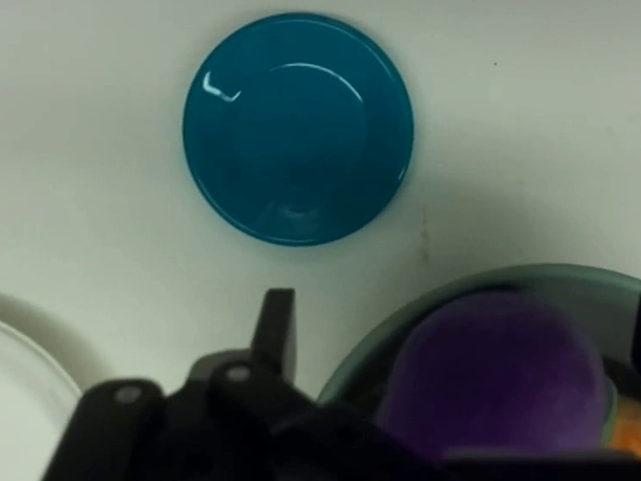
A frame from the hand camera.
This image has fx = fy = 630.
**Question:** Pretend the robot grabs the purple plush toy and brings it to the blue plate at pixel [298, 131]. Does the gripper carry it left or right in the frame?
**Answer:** left

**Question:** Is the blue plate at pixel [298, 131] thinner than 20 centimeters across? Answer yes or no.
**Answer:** yes

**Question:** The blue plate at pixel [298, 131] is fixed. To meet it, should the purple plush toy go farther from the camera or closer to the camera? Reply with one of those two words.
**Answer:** farther

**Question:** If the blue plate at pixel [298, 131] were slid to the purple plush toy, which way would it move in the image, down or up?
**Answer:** down

